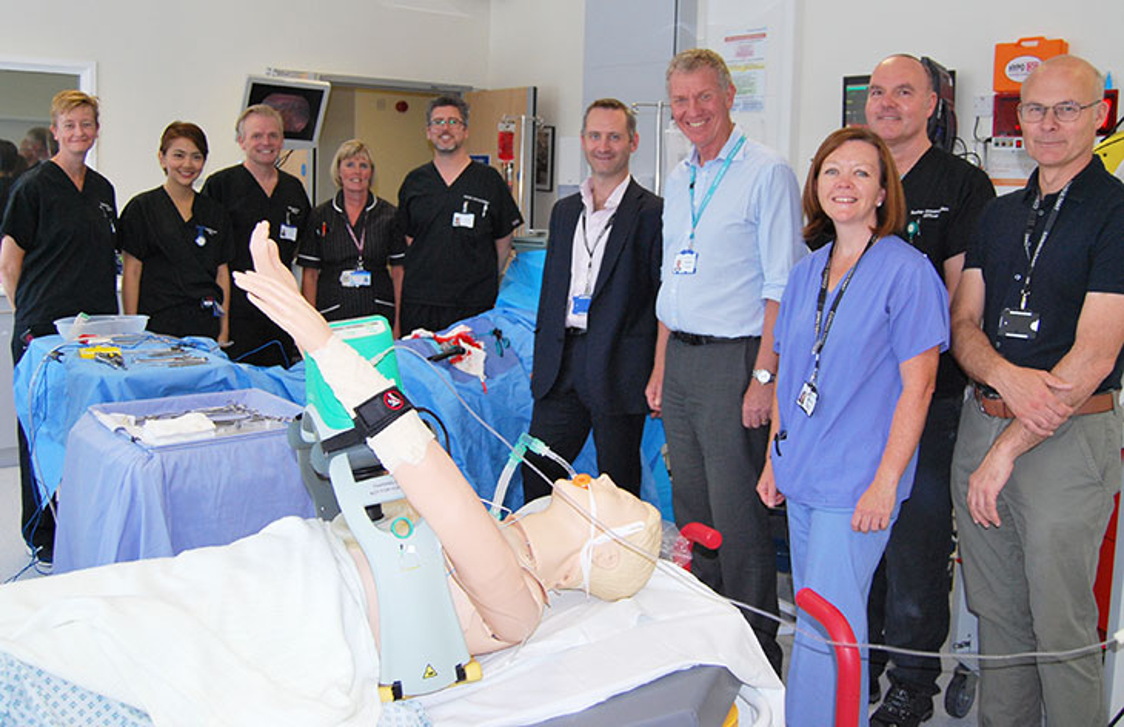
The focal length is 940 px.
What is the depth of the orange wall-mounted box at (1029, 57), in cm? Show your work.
Opposite edges: (993, 52), (1069, 52)
Real size ≈ 30.9 cm
Size in the image = 1069 − 993 = 76 px
Distance = focal length × real size ÷ size in the image = 940 × 30.9 ÷ 76 = 382.2 cm
